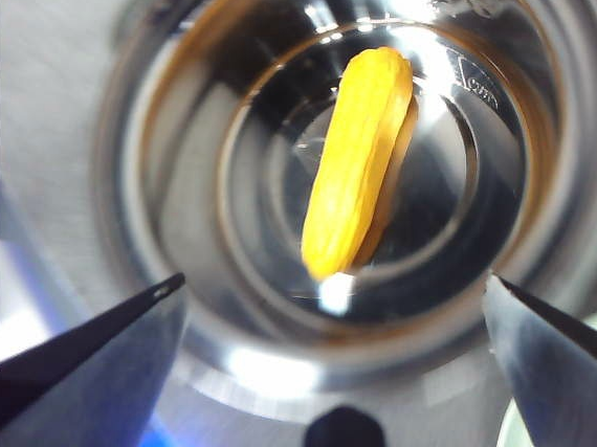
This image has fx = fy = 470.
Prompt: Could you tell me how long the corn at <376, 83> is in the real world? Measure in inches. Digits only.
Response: 5.2

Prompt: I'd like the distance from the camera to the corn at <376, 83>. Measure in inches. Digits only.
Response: 10.1

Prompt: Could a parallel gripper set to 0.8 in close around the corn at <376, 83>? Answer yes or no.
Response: no

